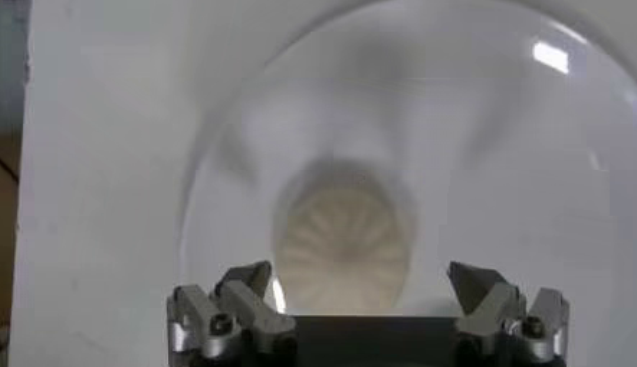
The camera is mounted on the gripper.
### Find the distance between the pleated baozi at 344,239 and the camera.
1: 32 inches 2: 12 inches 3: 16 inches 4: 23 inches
2: 12 inches

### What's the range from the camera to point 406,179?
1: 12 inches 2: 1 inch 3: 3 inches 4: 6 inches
1: 12 inches

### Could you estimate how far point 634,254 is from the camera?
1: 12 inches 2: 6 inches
1: 12 inches

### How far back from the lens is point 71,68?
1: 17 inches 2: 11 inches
2: 11 inches

